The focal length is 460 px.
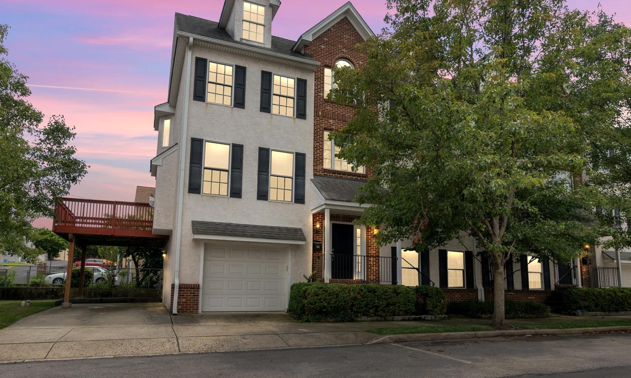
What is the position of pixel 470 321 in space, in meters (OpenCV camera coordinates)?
(5.23, 4.45, 16.10)

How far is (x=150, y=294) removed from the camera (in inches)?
849

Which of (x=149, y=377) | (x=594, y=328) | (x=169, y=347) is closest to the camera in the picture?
(x=149, y=377)

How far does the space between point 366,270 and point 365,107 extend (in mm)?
6059

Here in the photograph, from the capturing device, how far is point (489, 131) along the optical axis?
39.0ft

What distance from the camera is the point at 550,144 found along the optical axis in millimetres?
12957

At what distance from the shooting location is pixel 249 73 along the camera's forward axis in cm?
1671

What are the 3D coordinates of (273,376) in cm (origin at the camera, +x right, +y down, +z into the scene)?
(-67, 295, 736)

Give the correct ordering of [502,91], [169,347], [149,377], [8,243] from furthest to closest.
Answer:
[8,243]
[502,91]
[169,347]
[149,377]

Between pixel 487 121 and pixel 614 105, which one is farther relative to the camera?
pixel 614 105

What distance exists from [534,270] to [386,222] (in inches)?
434

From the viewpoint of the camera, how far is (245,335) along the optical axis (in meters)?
11.3

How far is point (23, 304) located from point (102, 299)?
3526 mm

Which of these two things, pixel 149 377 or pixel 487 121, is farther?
pixel 487 121

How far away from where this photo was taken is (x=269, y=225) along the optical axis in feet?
53.0

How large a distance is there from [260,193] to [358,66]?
6.82m

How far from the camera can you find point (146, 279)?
24238mm

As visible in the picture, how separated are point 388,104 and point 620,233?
34.2 feet

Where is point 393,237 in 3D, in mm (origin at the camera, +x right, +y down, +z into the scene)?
(2317, 1425, 13979)

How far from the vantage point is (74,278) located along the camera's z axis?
83.8ft

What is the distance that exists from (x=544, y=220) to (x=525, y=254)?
15.3 feet

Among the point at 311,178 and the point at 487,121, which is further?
the point at 311,178

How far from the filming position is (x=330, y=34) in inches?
737
